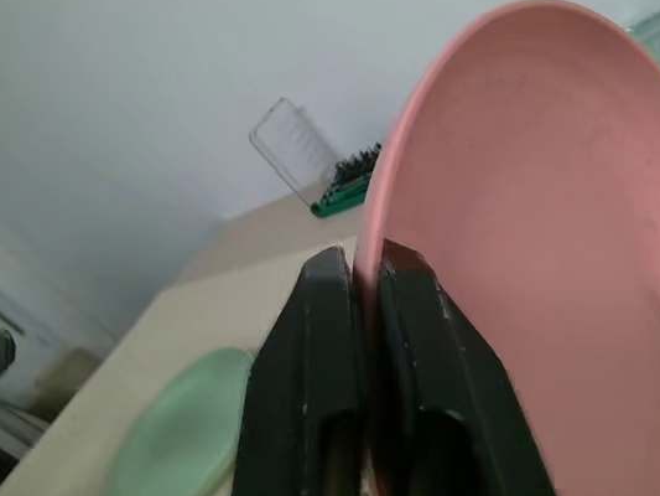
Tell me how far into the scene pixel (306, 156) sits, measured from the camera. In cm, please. 77.5 centimeters.
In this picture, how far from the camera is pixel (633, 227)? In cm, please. 17.6 centimeters.
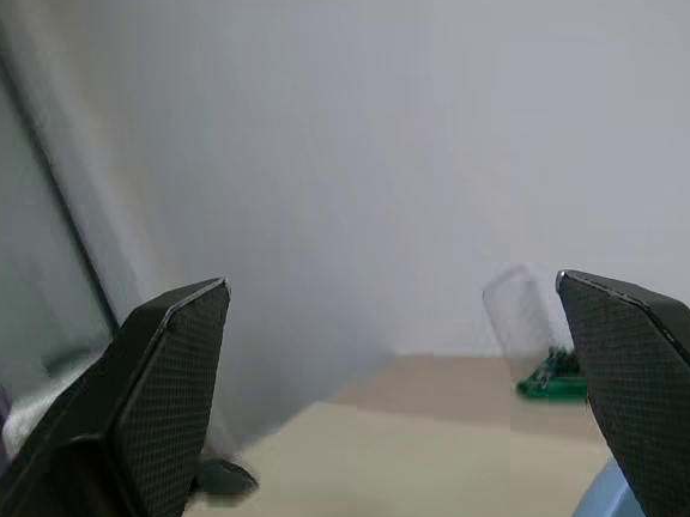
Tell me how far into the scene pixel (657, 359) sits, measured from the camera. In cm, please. 6.8 centimeters.
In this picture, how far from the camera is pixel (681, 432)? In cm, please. 6.4 centimeters.
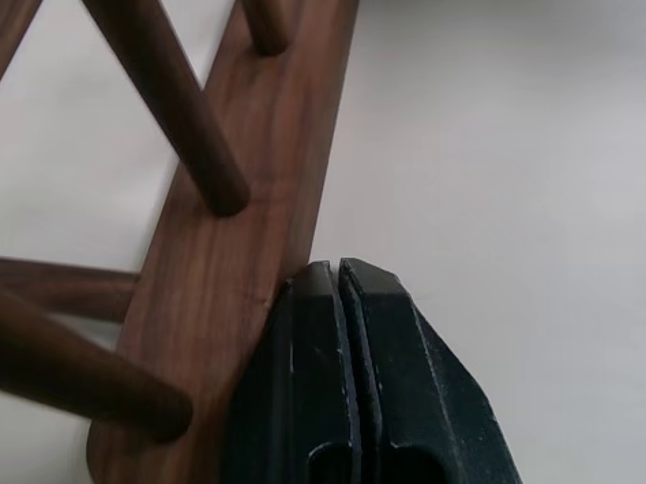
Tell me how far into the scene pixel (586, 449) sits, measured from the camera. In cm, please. 8.7 centimeters.
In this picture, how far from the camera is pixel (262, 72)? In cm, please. 10.8 centimeters.
